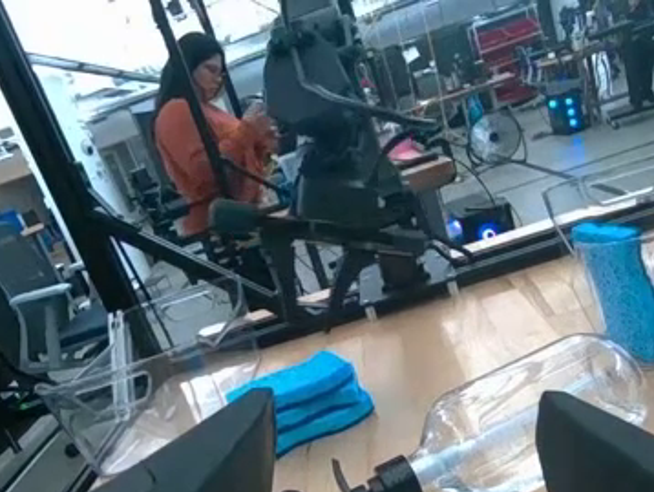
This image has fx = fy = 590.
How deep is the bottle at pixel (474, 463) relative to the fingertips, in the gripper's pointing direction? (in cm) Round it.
21 cm

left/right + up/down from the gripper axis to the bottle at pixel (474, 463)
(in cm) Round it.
right: 6 cm; down: 14 cm

